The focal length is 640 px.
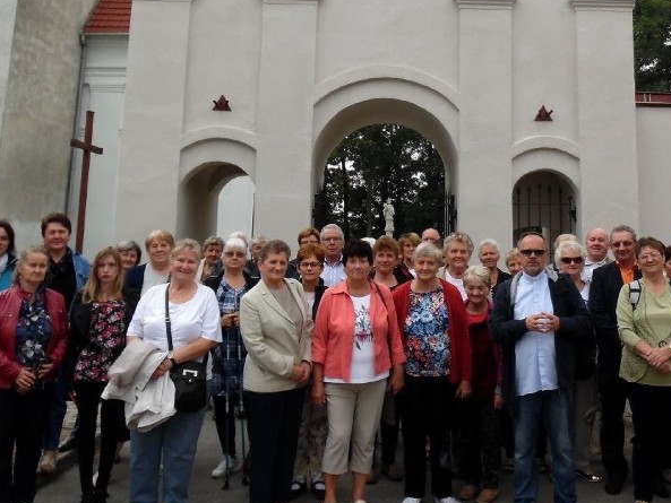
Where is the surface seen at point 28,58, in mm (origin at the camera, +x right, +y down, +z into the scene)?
(-6797, -4324, 14753)

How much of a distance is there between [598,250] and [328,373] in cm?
298

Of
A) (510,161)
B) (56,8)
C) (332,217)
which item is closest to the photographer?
(510,161)

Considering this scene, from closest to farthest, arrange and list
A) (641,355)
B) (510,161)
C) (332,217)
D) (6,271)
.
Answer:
(641,355) → (6,271) → (510,161) → (332,217)

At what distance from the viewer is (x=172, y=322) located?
184 inches

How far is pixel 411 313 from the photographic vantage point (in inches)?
190

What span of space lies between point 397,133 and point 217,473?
3255 centimetres

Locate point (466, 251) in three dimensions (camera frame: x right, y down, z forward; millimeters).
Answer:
(1121, 0, 5401)

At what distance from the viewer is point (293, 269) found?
6270 millimetres

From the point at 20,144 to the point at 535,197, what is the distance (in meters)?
11.2

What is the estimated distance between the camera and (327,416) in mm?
5173

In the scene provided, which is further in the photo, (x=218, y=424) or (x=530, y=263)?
(x=218, y=424)

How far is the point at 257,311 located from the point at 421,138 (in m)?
33.8

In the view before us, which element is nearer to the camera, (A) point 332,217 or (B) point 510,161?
(B) point 510,161

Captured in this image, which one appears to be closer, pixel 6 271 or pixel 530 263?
pixel 530 263

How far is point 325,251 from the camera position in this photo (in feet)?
21.5

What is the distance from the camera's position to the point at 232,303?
5.43 meters

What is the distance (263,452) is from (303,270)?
4.60 ft

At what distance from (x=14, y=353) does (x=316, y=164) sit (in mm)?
8107

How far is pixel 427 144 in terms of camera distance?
122 ft

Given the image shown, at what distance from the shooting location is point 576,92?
1116 cm

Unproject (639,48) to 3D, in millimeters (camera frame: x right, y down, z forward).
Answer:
(13640, -9129, 27377)

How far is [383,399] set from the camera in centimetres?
477
